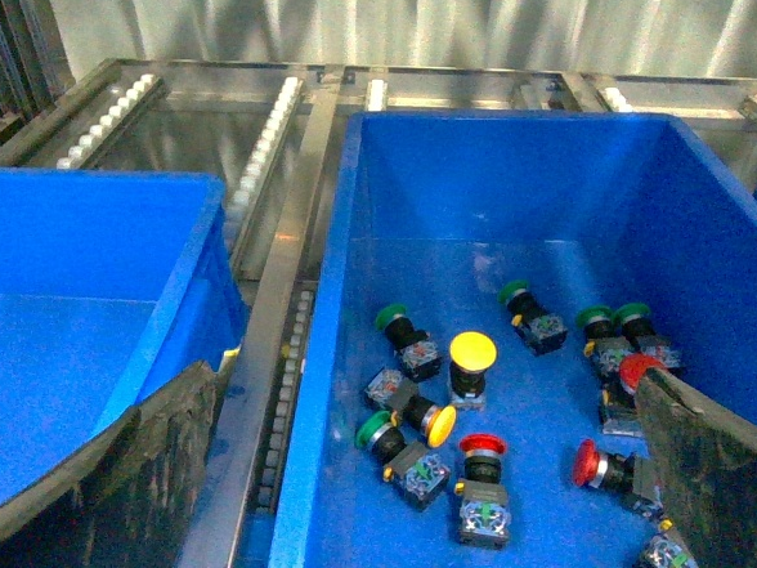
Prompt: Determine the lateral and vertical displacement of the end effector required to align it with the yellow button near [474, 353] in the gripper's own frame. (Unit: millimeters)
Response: right: 81; down: 228

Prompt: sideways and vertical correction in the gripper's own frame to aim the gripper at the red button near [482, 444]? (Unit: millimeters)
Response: right: 81; down: 269

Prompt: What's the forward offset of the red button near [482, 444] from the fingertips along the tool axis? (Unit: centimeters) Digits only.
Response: 21.4

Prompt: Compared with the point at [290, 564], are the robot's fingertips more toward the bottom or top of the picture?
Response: top

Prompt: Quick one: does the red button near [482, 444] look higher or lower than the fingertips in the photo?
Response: lower

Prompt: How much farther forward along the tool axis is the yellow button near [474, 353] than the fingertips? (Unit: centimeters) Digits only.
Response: 28.2

